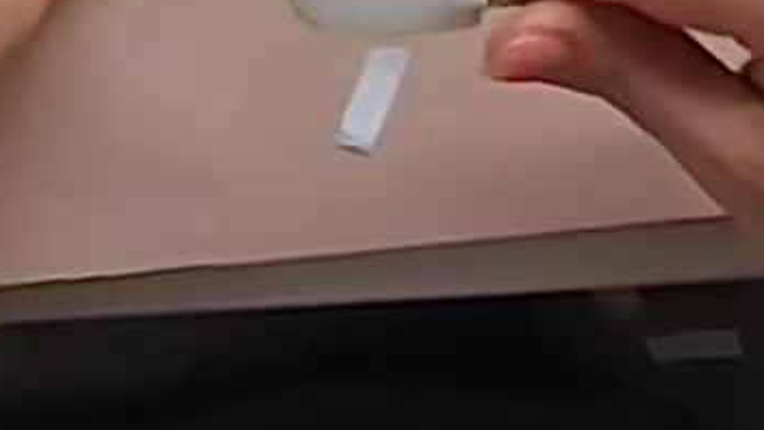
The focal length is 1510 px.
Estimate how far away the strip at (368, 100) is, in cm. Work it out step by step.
Edge pixels: (394, 46), (351, 152)
Physical span: about 2.9 cm
Span in pixels = sqrt((394 - 351)^2 + (152 - 46)^2) = 114 px
Depth = focal length * physical span / span in pixels = 1510 * 2.9 / 114 = 38.4 cm
